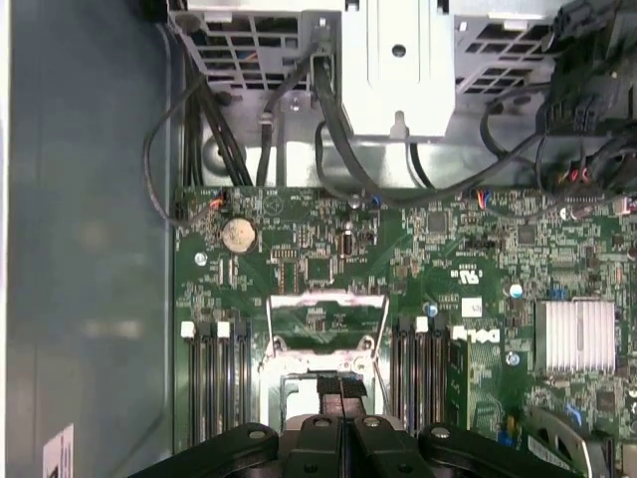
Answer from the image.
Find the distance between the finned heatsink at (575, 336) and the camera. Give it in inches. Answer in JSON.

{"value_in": 9.6}

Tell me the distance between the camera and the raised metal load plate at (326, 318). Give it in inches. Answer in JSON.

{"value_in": 9.7}

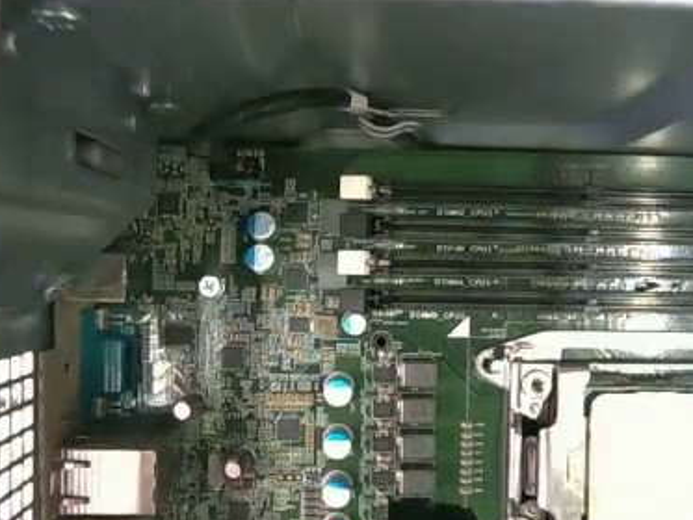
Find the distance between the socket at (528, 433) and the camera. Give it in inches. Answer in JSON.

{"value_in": 8.5}

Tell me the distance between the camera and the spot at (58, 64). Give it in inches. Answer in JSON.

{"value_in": 4.5}

